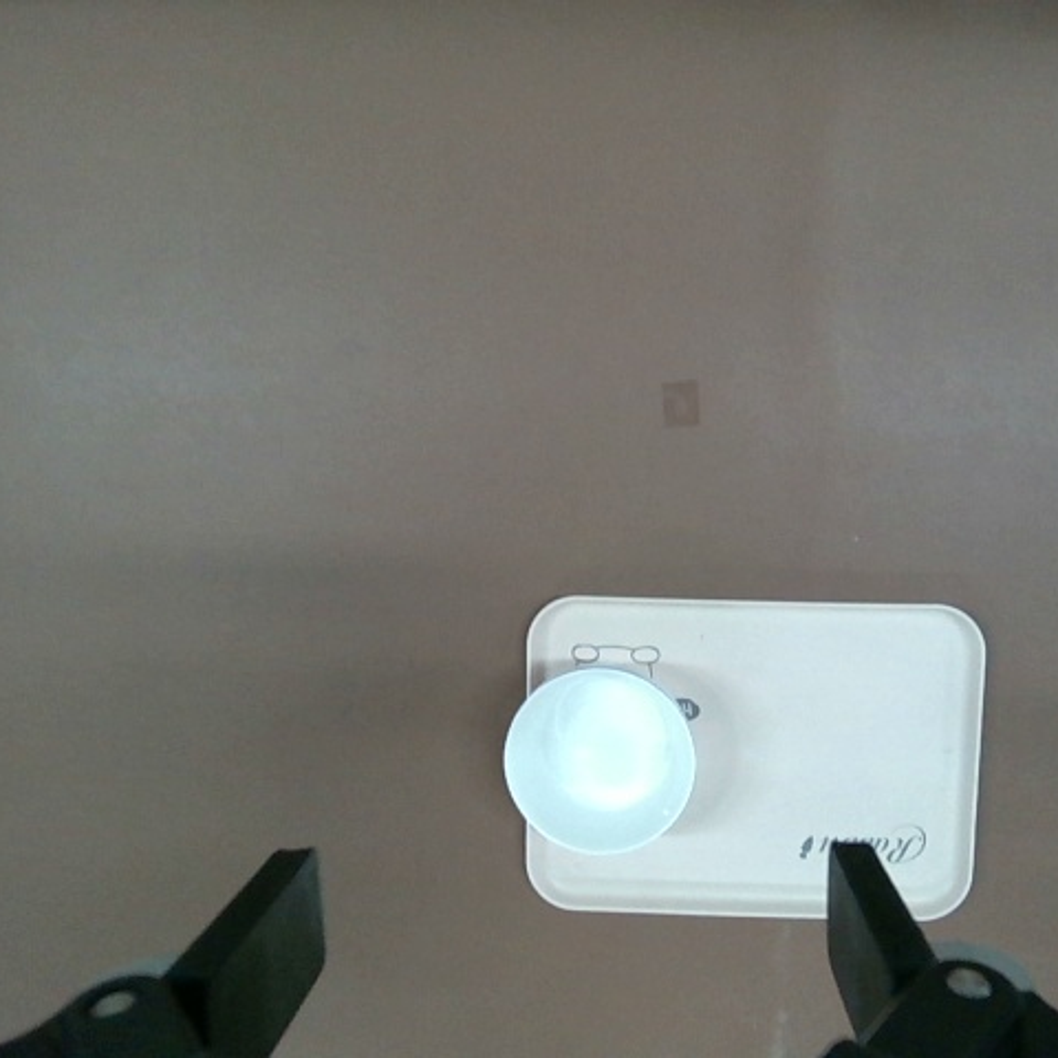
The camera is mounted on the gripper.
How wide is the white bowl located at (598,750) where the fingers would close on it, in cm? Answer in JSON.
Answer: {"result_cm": 11.9}
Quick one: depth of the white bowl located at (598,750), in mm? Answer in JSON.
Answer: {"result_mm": 571}
